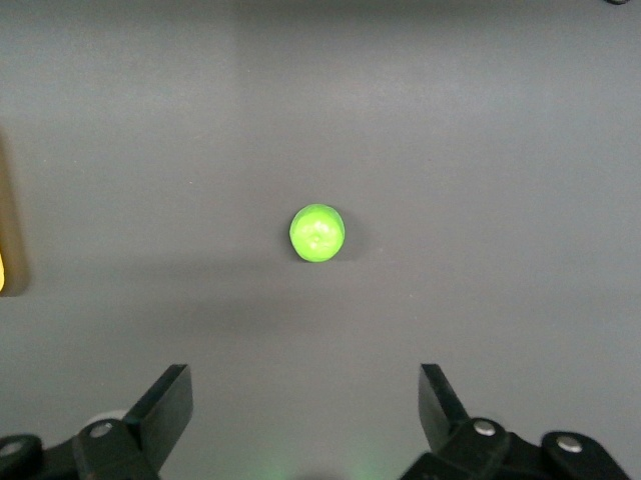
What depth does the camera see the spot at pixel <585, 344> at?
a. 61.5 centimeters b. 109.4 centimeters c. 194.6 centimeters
a
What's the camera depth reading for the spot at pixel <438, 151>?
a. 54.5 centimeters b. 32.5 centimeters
a
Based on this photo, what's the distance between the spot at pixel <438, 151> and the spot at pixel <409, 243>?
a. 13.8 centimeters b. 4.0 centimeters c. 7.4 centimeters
a
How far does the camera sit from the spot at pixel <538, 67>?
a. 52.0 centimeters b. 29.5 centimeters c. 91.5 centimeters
a
